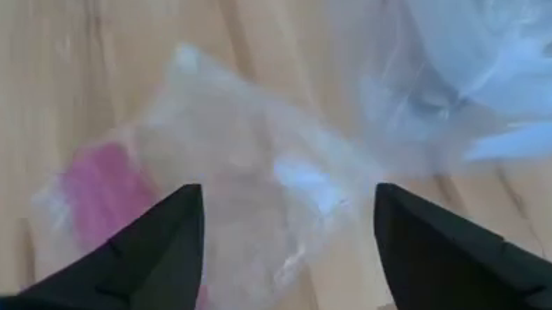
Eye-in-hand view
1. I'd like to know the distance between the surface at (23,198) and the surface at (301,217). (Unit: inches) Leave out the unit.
6.7
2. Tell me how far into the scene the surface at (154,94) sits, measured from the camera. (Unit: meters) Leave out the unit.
0.313
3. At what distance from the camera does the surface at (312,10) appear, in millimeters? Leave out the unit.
374
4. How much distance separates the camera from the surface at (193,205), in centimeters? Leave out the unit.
9.1
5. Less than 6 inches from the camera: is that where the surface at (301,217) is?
no
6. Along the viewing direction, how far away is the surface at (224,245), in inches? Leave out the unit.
10.9
